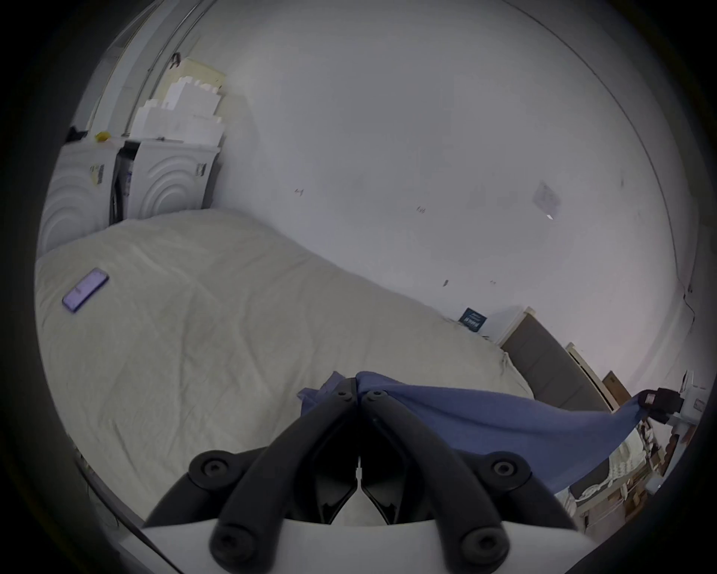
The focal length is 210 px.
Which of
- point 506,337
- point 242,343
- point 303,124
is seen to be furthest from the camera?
point 506,337

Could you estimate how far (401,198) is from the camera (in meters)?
1.025

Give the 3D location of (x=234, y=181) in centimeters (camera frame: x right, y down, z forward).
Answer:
(-78.9, -67.3, 108.6)

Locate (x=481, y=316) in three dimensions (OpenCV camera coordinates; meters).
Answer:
(0.788, 0.183, 1.206)

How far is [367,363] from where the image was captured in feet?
1.889

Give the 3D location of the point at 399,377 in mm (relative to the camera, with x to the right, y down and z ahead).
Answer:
(117, 264, 580)

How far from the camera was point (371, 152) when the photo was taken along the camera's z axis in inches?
37.50

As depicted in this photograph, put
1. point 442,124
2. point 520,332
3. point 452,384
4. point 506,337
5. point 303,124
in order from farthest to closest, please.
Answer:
point 506,337, point 520,332, point 303,124, point 442,124, point 452,384

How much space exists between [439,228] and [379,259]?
1.213 feet

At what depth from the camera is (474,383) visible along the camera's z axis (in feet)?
2.287

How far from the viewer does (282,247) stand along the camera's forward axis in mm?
990

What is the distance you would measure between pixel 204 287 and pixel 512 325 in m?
1.613

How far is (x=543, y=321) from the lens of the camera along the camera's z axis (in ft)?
3.758

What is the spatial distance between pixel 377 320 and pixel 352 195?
67.0cm

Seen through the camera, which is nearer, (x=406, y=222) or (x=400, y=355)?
(x=400, y=355)

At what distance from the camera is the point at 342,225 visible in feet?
3.674

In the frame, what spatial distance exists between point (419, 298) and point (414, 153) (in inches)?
31.87

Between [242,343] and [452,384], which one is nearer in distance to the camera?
[242,343]

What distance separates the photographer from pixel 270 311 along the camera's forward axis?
567 millimetres

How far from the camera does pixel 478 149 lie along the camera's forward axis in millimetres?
852

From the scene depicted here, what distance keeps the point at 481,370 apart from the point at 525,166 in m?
1.138

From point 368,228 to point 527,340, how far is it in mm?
1130
